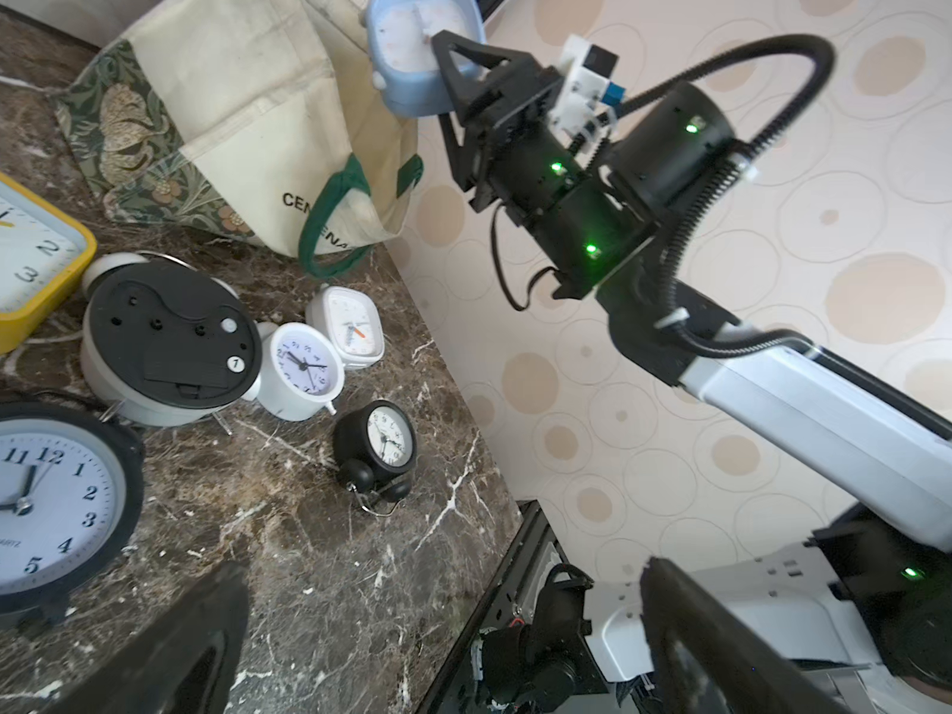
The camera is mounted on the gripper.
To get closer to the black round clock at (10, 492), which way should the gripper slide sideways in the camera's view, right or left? left
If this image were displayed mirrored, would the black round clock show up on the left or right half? right
